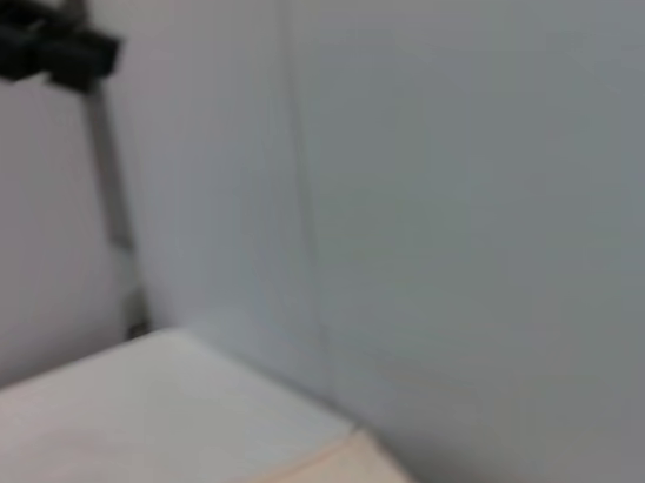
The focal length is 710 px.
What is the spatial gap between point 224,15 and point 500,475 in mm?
470

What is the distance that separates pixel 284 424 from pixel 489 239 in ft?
1.027

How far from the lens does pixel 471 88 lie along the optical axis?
0.454m

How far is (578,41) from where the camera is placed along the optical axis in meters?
0.388

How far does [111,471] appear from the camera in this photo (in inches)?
25.73

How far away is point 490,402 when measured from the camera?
510 millimetres

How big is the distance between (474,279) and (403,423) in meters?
0.169

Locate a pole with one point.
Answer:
[106,165]

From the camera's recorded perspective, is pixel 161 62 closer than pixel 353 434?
No

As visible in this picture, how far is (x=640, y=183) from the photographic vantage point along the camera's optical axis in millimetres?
379

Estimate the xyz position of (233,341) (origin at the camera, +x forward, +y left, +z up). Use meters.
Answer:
(0.824, 0.102, -0.115)

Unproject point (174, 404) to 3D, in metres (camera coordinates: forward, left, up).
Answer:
(0.763, 0.156, -0.173)

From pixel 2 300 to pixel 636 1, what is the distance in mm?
806

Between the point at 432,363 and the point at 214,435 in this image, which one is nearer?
the point at 432,363

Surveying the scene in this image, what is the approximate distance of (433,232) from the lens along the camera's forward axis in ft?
1.685

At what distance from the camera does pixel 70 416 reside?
30.44 inches

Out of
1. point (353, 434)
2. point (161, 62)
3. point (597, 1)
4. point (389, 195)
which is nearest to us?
point (597, 1)

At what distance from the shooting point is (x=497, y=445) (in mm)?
514
